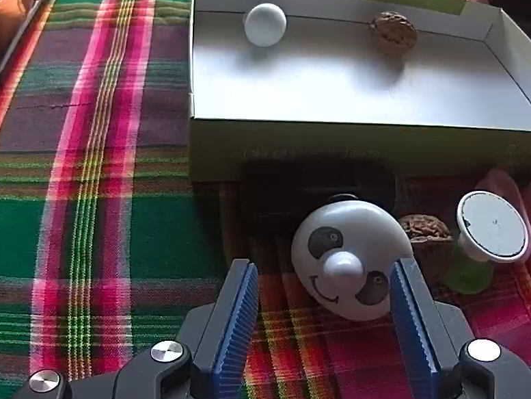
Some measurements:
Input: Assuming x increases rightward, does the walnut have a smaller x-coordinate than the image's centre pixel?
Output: No
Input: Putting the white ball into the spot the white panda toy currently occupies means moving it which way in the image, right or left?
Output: Right
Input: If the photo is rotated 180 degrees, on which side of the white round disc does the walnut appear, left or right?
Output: Right
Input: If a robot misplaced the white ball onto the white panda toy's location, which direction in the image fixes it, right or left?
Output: Left
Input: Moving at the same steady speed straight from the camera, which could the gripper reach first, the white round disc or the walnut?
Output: The white round disc
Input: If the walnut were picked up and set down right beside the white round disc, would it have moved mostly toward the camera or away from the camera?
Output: Toward the camera
